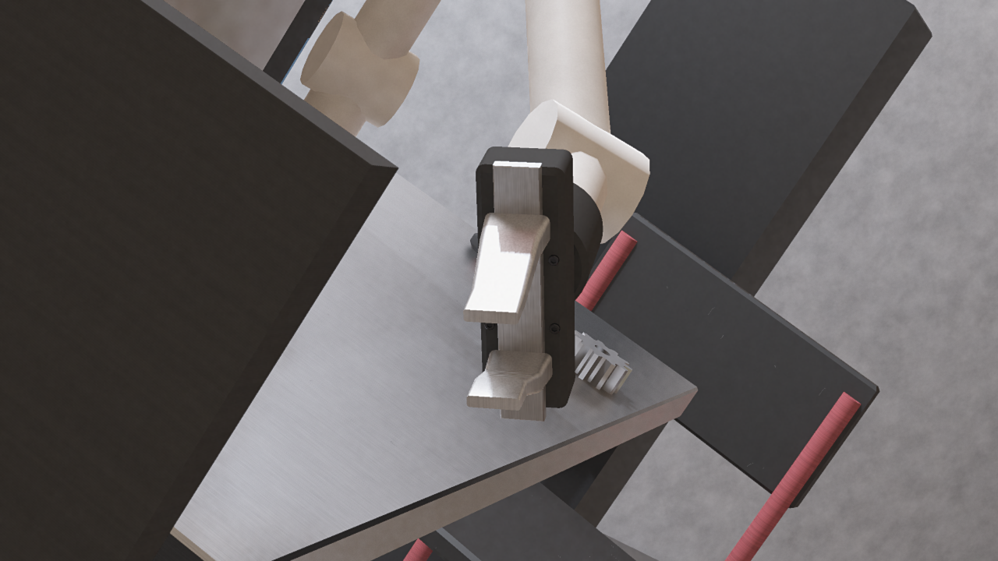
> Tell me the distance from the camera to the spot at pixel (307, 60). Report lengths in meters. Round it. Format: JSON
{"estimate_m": 1.2}
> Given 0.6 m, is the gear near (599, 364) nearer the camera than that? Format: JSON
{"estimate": false}
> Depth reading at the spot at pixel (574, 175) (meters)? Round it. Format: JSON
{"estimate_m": 0.9}
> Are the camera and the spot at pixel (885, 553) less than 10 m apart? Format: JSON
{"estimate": true}
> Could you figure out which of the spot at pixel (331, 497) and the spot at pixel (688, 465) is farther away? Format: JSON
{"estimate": "spot at pixel (688, 465)"}
